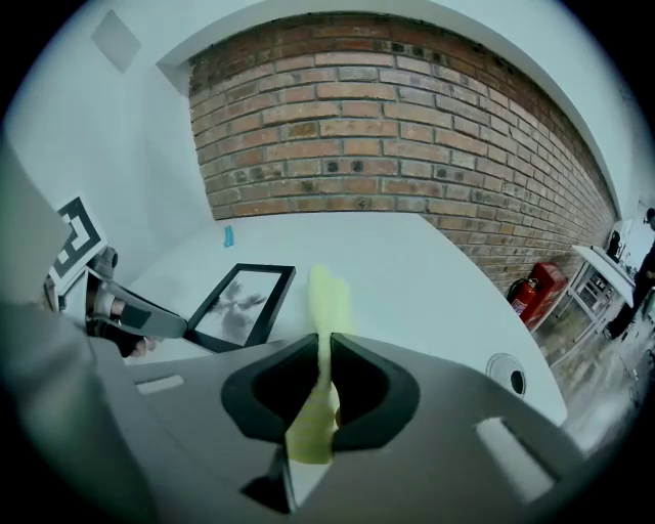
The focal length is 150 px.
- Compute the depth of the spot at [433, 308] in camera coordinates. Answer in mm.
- ~168 mm
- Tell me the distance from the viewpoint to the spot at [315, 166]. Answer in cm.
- ~43.8 cm
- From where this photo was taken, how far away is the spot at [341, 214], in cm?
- ~48.4 cm
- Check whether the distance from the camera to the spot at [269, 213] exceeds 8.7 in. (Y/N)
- Y
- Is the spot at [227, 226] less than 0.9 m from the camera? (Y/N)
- Y
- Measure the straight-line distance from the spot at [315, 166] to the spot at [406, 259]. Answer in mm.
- ~386 mm
